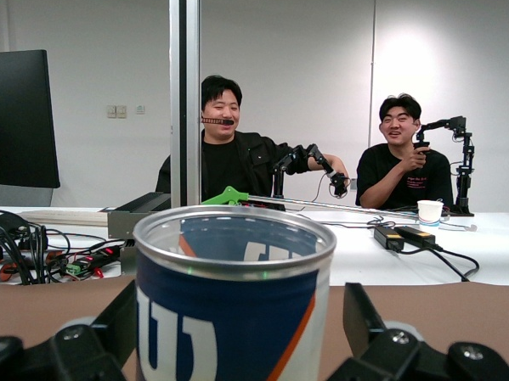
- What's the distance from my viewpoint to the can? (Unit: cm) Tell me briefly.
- It's 10.2 cm away.
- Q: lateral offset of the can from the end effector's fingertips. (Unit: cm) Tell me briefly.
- Around 0.1 cm left.
